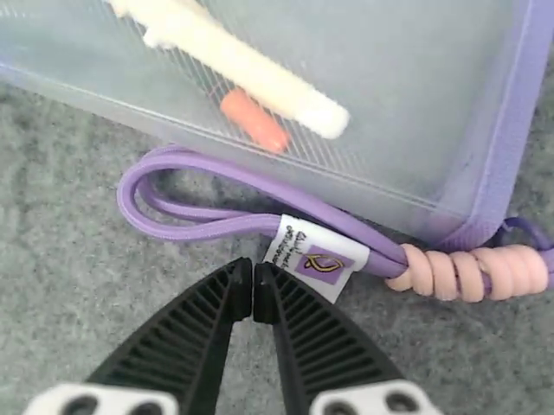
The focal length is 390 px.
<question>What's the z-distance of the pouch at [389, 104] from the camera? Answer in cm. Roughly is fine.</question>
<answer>I'd estimate 14 centimetres.</answer>
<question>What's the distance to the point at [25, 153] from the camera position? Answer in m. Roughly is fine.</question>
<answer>0.14 metres or so.</answer>
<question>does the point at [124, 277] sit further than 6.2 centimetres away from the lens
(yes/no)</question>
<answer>yes</answer>
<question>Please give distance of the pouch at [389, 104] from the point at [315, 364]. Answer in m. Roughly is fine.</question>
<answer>Looks like 0.10 metres.</answer>
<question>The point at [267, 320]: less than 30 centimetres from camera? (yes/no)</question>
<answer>yes</answer>
